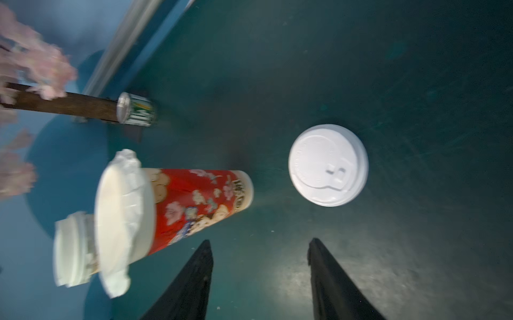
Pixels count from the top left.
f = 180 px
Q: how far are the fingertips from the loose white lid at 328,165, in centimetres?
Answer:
14.1 cm.
